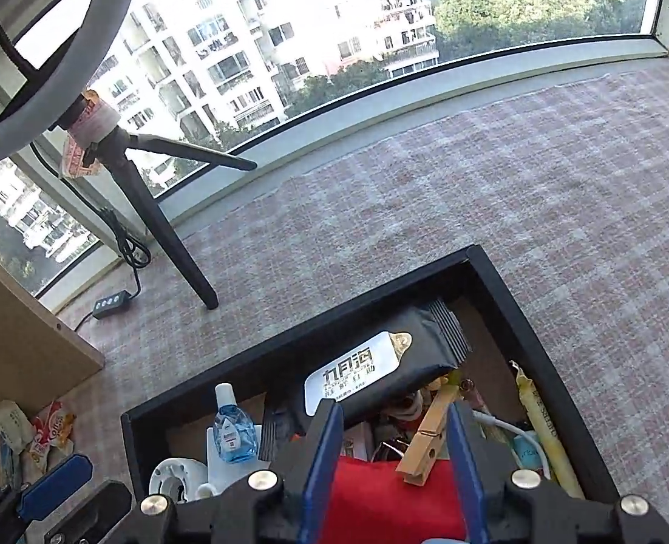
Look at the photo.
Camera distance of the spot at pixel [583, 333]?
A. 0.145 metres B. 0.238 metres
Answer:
B
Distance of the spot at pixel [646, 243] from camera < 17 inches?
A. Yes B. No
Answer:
A
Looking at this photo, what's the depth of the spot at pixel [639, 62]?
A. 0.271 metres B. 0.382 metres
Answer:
B
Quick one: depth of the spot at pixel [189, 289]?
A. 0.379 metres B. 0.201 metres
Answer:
A
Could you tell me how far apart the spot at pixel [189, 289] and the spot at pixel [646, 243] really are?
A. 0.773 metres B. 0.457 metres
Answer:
B
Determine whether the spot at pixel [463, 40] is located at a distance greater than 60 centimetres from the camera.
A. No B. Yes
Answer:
A
